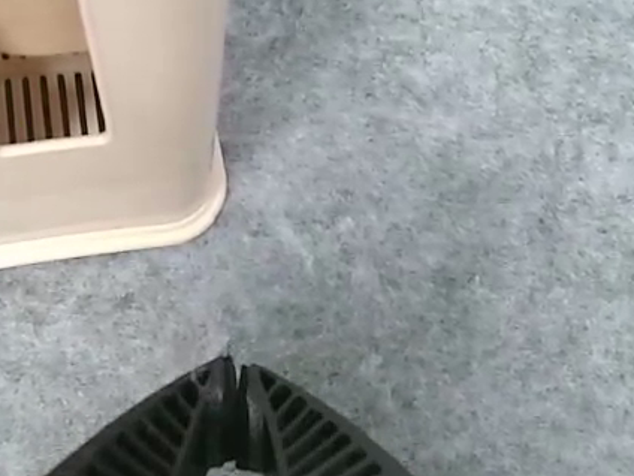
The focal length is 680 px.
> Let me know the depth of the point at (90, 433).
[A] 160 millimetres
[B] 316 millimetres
[A] 160 millimetres
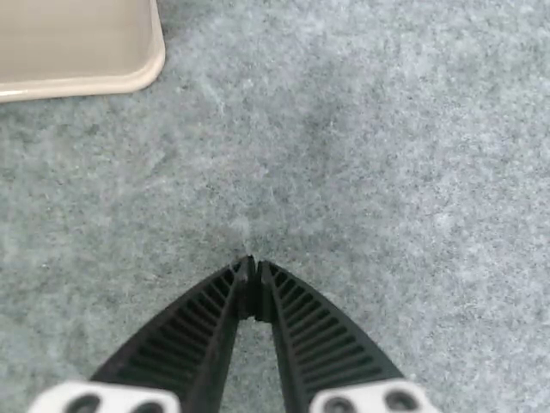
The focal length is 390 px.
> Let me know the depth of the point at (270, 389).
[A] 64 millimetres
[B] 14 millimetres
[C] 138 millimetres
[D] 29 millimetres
[C] 138 millimetres
